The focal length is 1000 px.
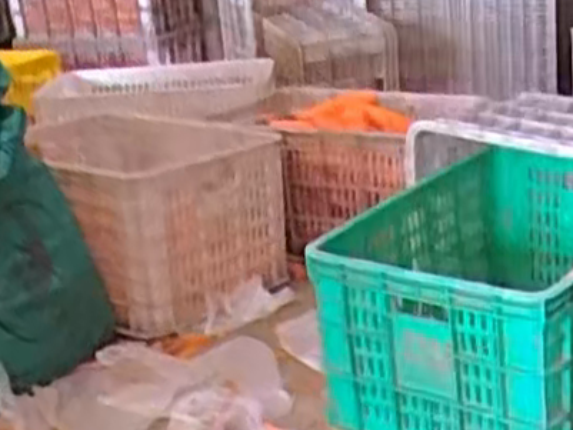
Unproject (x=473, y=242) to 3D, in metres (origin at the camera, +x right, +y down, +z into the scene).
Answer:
(0.304, 0.045, 1.604)

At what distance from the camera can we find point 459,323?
1.146m

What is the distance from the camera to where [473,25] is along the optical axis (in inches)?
111.52

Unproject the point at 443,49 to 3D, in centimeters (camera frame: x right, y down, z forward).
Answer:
(44.4, -47.0, 279.1)

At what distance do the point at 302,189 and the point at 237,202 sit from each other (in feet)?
0.652

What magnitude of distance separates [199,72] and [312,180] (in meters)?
0.715

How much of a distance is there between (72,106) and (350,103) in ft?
2.005

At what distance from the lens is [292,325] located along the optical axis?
1.587 meters

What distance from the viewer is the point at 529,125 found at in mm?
1484

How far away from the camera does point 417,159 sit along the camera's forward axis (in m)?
1.564

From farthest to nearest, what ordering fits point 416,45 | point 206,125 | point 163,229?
point 416,45, point 206,125, point 163,229

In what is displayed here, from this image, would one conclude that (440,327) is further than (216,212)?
No

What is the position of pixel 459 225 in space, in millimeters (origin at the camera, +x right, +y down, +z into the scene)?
(275, 16, 1571)

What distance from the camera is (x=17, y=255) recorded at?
1452mm

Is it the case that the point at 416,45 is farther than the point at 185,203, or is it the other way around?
the point at 416,45

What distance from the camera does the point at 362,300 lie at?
4.008ft

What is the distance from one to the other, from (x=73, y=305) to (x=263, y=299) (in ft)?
1.233

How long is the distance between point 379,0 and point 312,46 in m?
0.357

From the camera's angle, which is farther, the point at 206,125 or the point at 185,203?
the point at 206,125

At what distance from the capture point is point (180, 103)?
2300 millimetres

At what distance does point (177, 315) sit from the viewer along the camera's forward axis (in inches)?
66.82

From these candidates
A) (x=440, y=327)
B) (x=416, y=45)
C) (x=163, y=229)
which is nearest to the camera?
(x=440, y=327)

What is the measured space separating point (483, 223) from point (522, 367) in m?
0.504
